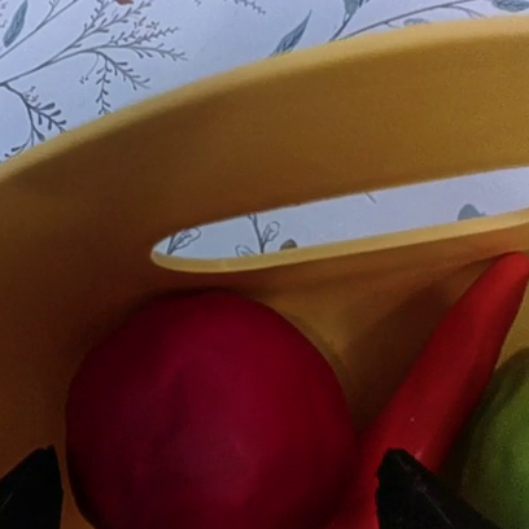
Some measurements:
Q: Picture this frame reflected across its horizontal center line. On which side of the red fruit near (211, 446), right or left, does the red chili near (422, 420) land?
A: right
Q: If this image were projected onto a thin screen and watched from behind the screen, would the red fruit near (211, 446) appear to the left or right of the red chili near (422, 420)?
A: right
